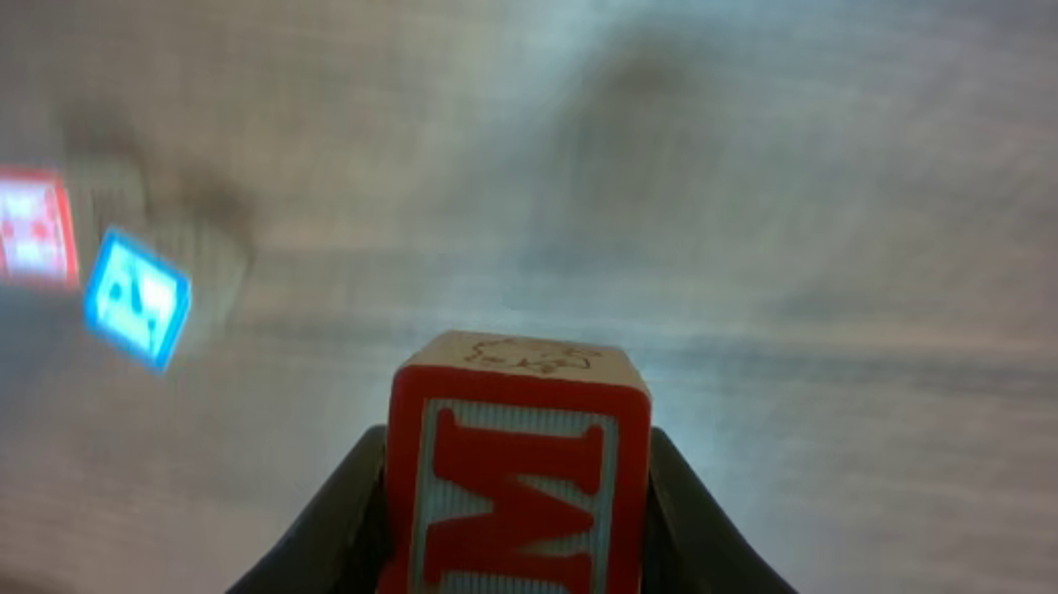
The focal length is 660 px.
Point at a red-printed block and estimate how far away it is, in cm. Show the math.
Pixel: (519, 424)
Opposite edges: (388, 461), (645, 473)
Apparent size = √((645 − 388)² + (473 − 461)²) = 257 px
Physical size ≈ 3.0 cm
Depth = focal length × physical size ÷ apparent size = 660 × 3.0 ÷ 257 = 7.7 cm
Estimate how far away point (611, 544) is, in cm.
7.5
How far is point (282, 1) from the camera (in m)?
0.189
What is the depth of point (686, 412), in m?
0.195
